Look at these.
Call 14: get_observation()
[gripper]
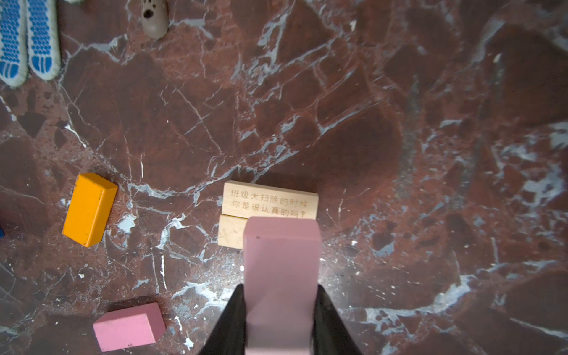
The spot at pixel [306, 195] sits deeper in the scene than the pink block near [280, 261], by 8 cm.
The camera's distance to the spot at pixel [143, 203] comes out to 19 cm.
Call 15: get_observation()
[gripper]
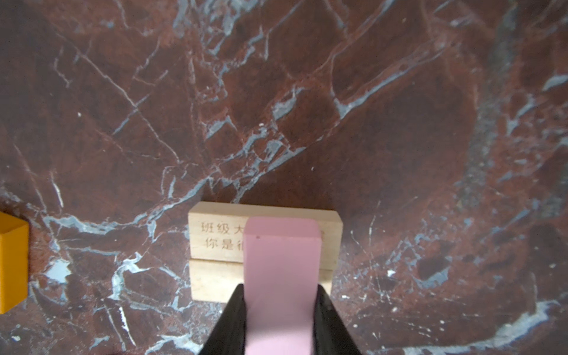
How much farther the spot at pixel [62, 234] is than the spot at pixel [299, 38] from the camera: 3 cm.
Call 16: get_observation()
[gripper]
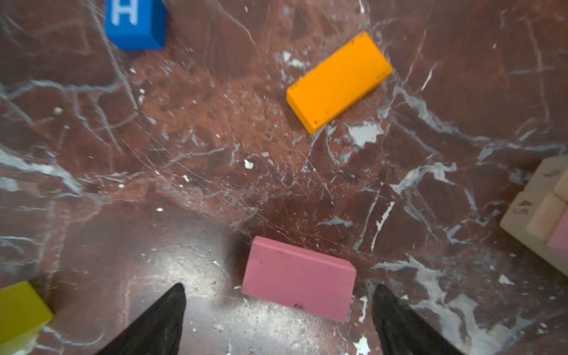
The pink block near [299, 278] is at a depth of 11 cm.
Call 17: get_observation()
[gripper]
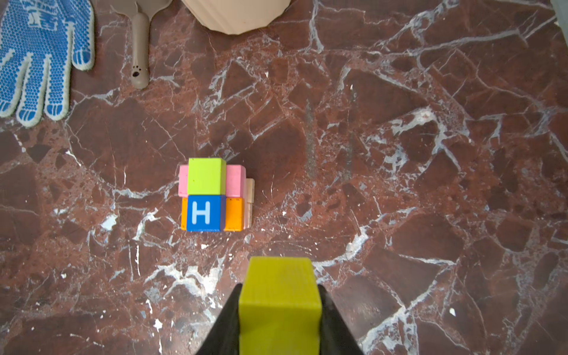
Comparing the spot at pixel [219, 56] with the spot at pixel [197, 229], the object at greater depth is the spot at pixel [219, 56].
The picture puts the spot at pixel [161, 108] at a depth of 25 cm.
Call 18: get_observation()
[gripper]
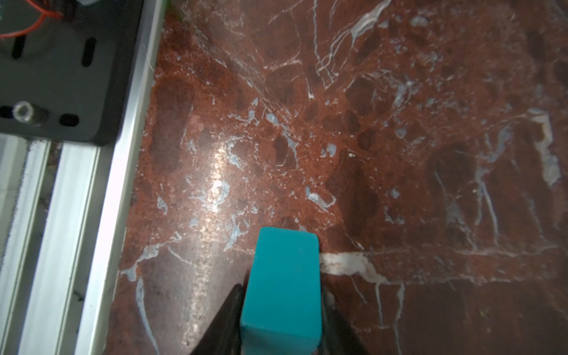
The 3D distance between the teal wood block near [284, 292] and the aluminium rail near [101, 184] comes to 11 cm.
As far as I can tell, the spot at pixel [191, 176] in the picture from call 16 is 13 cm from the camera.
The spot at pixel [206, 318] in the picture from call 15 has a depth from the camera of 13 cm.
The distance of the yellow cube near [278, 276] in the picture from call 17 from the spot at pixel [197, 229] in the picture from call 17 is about 11 cm.
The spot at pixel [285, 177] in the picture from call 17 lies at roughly 23 cm from the camera.
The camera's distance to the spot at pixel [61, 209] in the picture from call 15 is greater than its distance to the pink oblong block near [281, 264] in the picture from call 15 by 4 cm.
